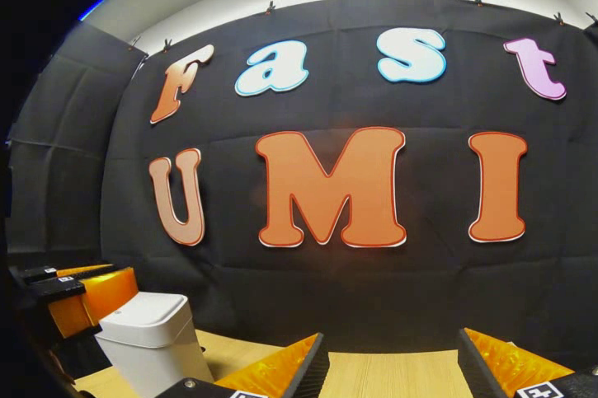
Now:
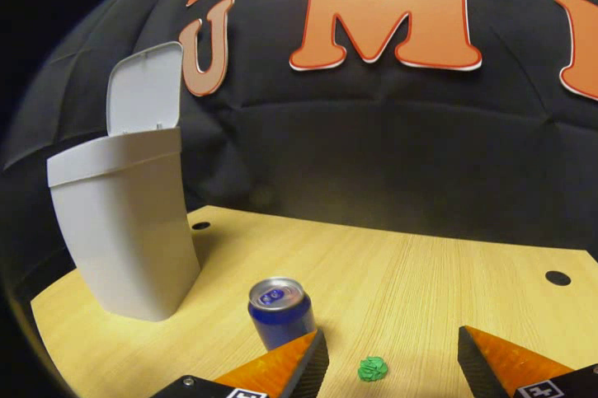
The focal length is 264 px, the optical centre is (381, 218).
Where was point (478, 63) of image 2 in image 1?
[403, 239]
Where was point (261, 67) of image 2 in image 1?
[235, 233]
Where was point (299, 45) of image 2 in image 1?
[265, 222]
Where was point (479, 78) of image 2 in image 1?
[405, 250]
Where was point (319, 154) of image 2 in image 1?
[291, 306]
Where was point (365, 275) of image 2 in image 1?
[342, 392]
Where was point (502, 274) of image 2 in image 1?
[440, 378]
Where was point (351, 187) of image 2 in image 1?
[319, 328]
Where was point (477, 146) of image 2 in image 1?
[408, 295]
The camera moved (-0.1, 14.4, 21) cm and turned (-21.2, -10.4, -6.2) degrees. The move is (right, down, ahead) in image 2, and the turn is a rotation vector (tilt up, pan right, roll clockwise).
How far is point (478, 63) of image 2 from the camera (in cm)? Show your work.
Same point in image 1: (403, 239)
Lens distortion: too large to triangulate
Depth by eye ~ 36.0 cm
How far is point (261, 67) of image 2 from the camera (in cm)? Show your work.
Same point in image 1: (235, 233)
Lens distortion: too large to triangulate
Depth by eye ~ 44.8 cm
